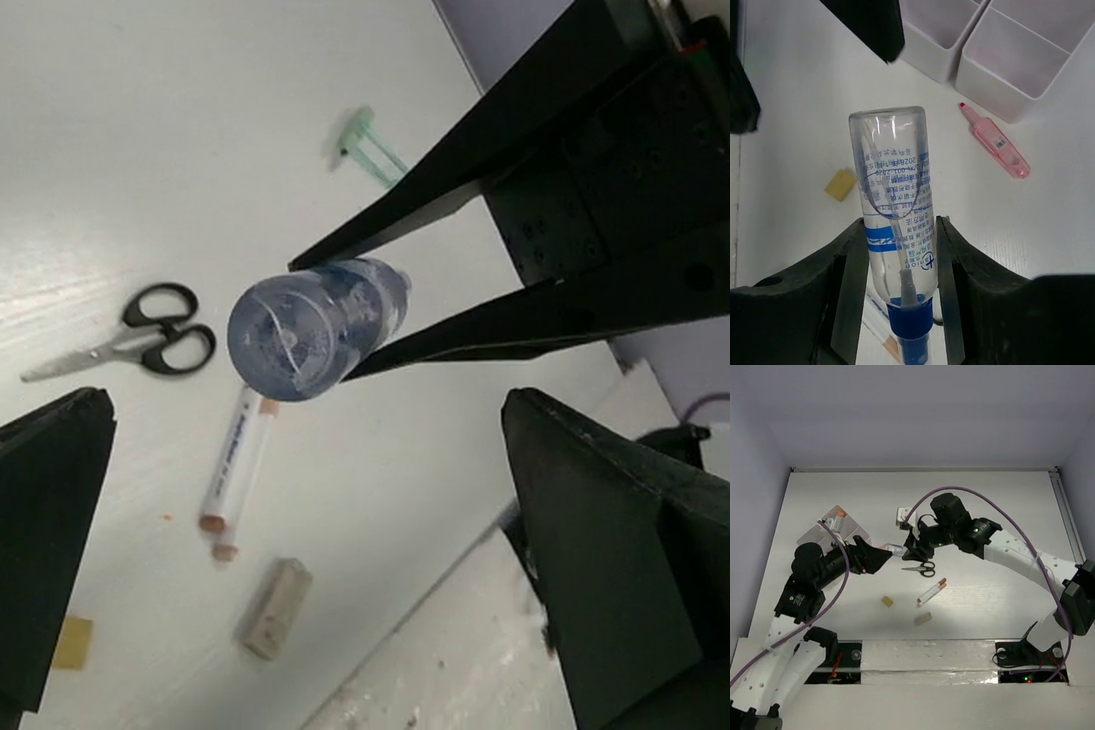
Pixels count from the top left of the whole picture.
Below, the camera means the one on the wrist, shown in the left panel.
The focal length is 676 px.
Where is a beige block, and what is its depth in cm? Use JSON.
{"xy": [271, 606], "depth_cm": 38.2}
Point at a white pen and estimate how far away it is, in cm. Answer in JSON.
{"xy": [236, 455], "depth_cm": 40.5}
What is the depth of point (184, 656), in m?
0.350
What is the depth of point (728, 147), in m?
0.151
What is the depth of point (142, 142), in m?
0.444
